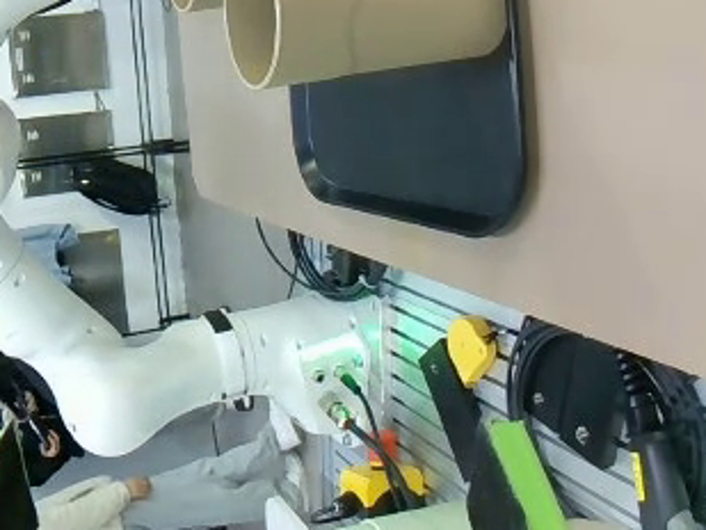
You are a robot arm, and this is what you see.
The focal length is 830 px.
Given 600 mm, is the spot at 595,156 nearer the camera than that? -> yes
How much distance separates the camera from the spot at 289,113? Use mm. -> 824 mm
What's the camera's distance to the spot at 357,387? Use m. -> 1.017 m
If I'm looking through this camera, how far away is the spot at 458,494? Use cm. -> 92.0 cm
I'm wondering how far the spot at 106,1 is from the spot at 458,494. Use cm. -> 382.9 cm
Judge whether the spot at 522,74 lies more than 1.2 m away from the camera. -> no
